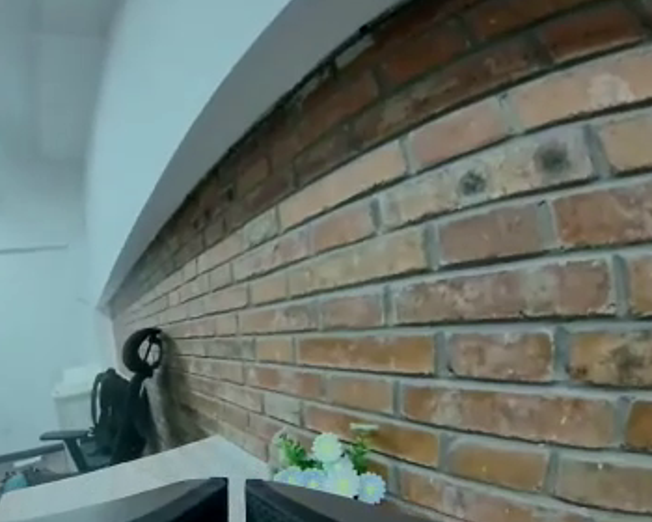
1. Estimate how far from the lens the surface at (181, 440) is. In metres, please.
0.888
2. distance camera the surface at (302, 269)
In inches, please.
18.7
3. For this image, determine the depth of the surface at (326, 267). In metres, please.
0.439
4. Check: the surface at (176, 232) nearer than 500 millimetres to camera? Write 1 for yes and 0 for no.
0
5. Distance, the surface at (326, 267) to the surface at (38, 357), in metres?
3.023
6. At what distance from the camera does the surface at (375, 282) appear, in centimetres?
38.6
